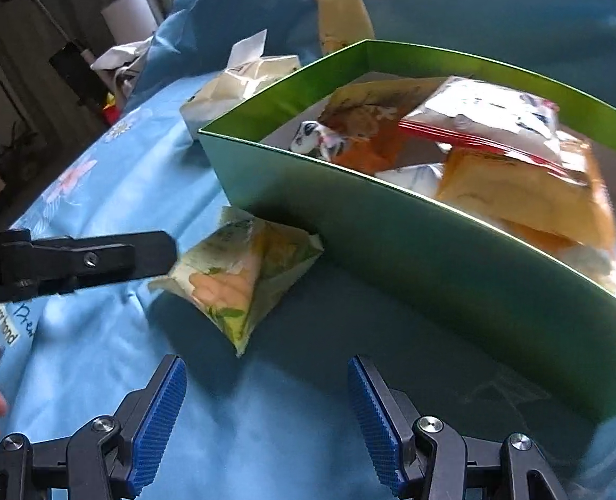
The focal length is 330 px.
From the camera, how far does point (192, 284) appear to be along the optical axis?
0.155 meters

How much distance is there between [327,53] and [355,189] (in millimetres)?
316

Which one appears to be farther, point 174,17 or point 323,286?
point 174,17

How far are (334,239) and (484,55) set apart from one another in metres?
0.378

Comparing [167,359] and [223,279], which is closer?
[167,359]

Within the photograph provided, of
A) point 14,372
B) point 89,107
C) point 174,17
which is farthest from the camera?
point 89,107

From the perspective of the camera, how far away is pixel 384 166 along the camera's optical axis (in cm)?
19.9

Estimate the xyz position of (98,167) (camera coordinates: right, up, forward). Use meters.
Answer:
(-0.258, 0.110, 0.343)

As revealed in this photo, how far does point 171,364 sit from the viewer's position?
100 millimetres

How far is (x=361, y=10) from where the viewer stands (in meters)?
0.311

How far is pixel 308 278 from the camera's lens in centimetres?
18.1

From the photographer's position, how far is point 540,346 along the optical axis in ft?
0.345

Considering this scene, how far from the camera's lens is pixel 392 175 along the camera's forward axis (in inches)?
7.46

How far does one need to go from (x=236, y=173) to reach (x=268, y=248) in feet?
0.182

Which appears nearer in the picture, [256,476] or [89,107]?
[256,476]

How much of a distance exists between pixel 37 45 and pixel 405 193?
2.142 meters

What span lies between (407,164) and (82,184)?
1.177 ft

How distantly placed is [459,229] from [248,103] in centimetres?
16.1

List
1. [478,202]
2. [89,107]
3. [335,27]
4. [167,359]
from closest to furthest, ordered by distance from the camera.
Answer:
[167,359] → [478,202] → [335,27] → [89,107]

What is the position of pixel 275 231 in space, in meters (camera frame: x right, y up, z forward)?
(-0.017, 0.009, 0.168)

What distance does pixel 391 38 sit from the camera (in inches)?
15.15

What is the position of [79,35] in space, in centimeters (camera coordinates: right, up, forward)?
(-95.7, 99.4, 96.0)

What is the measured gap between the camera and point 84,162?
36.9 centimetres
